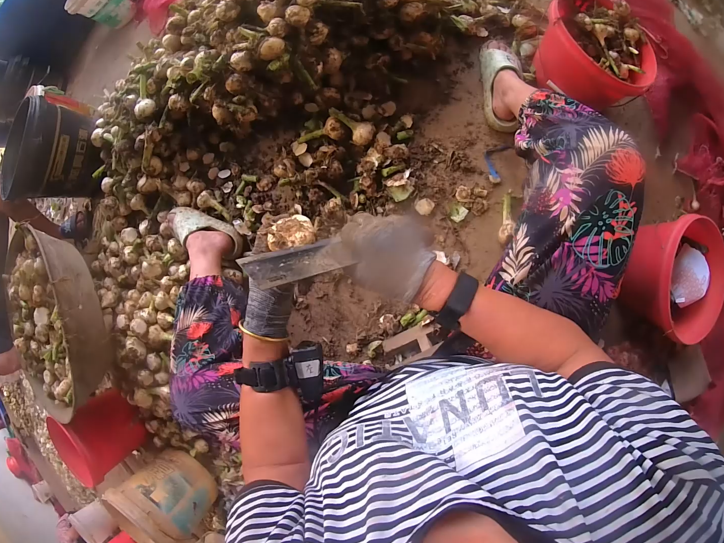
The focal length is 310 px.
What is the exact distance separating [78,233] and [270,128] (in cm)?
87.6

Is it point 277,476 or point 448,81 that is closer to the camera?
point 277,476

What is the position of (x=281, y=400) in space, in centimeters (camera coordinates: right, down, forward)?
(-9.5, 15.3, 34.0)

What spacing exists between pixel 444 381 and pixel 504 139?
0.568 metres

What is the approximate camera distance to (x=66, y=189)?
2.295 ft

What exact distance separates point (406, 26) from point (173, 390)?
829 mm

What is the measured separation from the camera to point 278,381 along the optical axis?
33.9 cm

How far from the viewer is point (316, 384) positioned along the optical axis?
0.358m

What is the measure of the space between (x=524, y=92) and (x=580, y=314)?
1.381 feet

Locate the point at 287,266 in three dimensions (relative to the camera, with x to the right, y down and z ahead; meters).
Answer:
(-0.072, -0.005, 0.301)

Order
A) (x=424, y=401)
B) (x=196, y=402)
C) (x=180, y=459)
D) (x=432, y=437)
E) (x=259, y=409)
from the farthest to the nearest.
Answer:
(x=180, y=459) → (x=196, y=402) → (x=259, y=409) → (x=424, y=401) → (x=432, y=437)

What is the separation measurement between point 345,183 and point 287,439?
20.50 inches

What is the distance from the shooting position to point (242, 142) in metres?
0.709

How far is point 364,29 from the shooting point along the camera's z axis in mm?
516

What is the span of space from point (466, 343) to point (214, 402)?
38.9 cm

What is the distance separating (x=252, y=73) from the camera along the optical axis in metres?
0.510

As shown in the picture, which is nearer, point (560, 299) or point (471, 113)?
point (560, 299)

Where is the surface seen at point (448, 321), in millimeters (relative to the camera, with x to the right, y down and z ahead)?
(93, 53, 322)

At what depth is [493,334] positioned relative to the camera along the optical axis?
0.998 ft

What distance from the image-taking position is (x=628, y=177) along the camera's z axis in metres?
0.217

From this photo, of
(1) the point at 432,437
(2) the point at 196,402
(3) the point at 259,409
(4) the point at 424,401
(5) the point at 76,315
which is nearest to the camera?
(1) the point at 432,437

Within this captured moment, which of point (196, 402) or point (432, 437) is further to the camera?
point (196, 402)

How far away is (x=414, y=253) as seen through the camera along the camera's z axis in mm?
666
